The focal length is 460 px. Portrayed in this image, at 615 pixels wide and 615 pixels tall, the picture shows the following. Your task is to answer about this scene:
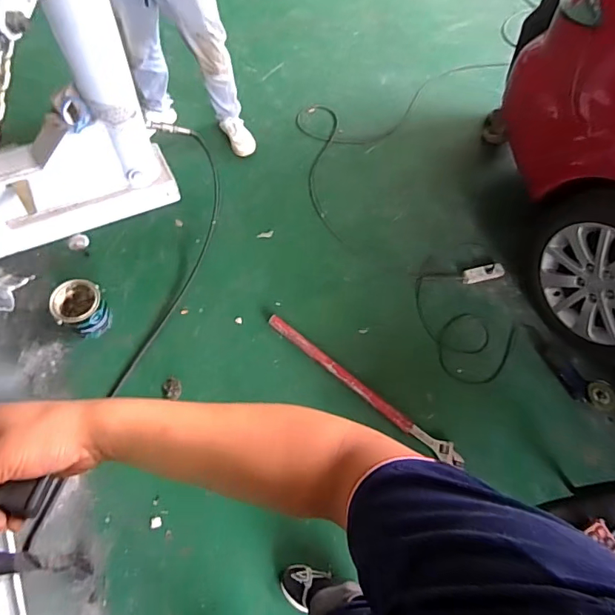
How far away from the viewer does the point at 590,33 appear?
1.41 metres

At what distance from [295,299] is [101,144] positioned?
83.1 centimetres

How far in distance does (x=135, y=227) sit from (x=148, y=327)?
46.8 centimetres

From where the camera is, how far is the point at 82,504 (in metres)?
1.39

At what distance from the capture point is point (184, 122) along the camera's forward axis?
2.12 m

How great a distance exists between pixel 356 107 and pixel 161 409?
86.18 inches

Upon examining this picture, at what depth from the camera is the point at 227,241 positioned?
181.1 centimetres

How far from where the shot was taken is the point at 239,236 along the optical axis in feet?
6.01

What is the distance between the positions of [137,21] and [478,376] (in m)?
1.78

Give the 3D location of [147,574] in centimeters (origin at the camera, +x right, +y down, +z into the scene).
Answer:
(-46.8, 77.9, 133.1)

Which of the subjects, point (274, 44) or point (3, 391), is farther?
point (274, 44)

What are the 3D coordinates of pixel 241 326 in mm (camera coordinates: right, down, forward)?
(-241, 69, 1676)

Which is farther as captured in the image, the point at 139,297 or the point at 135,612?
the point at 139,297

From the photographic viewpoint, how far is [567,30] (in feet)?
4.89

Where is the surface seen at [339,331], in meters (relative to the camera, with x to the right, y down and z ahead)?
(0.122, 0.091, 1.725)

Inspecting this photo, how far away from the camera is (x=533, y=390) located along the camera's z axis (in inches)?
66.61

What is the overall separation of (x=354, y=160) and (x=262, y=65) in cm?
79.4

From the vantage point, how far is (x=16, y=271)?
1715mm

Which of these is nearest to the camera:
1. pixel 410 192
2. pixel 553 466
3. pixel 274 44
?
pixel 553 466

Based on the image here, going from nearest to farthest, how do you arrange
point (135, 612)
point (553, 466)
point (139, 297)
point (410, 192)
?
point (135, 612) → point (553, 466) → point (139, 297) → point (410, 192)

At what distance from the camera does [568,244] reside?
1626mm

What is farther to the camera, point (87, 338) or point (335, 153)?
point (335, 153)

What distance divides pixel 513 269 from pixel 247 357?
3.841 ft
